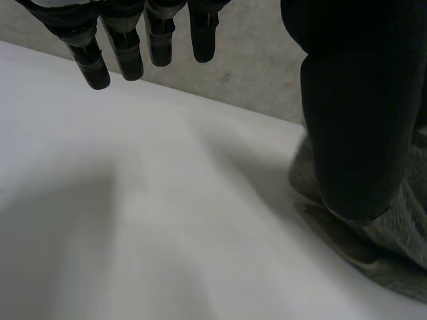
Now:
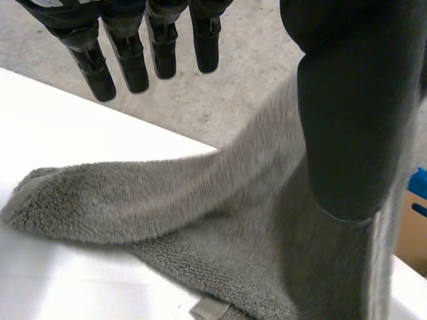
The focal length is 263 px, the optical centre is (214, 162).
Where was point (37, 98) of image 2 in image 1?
[63, 73]
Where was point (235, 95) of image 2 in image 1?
[255, 49]
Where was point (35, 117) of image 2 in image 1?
[66, 90]
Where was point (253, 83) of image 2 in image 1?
[273, 34]
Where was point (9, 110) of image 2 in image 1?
[43, 86]
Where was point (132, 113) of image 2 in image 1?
[153, 79]
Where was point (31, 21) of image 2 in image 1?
out of view
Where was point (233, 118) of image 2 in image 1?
[254, 74]
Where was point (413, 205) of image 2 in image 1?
out of view
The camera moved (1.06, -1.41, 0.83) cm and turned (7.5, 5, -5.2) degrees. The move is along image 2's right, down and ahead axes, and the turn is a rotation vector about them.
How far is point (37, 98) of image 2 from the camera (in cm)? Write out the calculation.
In image 1: (63, 73)
Lens distortion: small
Corrected for the turn = (63, 73) rotated by (-7.5, -5, 5.2) degrees = (45, 92)
Disparity in x = 45 − 37 = 8 px, too small to triangulate
Depth ≈ 46.9 cm
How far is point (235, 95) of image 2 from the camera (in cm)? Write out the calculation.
In image 1: (255, 49)
Lens distortion: small
Corrected for the turn = (255, 49) rotated by (-7.5, -5, 5.2) degrees = (238, 92)
Disparity in x = 238 − 235 = 3 px, too small to triangulate
Depth ≈ 75.5 cm
